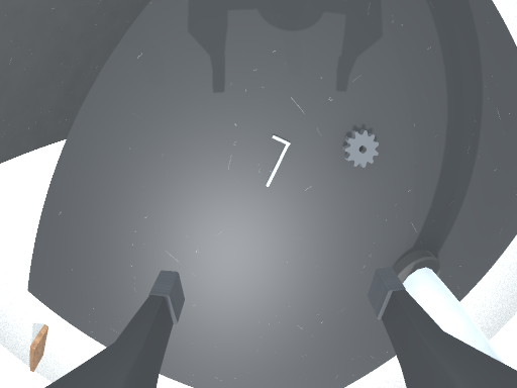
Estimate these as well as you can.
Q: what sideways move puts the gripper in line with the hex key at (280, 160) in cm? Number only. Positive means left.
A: -1.1
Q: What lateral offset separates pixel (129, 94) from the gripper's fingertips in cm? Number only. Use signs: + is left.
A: 13.3
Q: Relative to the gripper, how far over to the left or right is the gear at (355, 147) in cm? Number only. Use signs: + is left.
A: -8.4
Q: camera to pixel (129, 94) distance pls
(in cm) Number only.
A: 20.7
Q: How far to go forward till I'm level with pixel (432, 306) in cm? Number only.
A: 6.8
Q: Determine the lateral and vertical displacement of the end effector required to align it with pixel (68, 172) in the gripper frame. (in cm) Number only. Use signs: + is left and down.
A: 22.6, -2.2
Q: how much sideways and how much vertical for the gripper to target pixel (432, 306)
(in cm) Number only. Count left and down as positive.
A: -19.0, 11.8
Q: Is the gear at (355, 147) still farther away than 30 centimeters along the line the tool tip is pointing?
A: no
